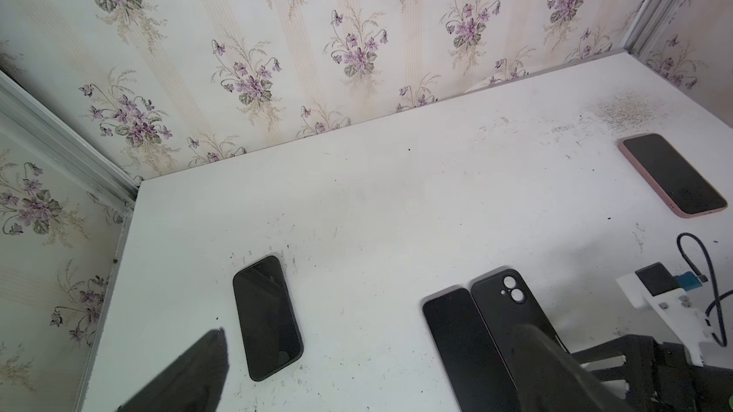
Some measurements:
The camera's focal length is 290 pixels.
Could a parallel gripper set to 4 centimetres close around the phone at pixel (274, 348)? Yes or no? no
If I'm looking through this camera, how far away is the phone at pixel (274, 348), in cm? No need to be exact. 40 centimetres
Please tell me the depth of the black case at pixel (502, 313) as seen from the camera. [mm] 393 millimetres
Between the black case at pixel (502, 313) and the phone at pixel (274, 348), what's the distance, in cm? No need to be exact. 31 centimetres
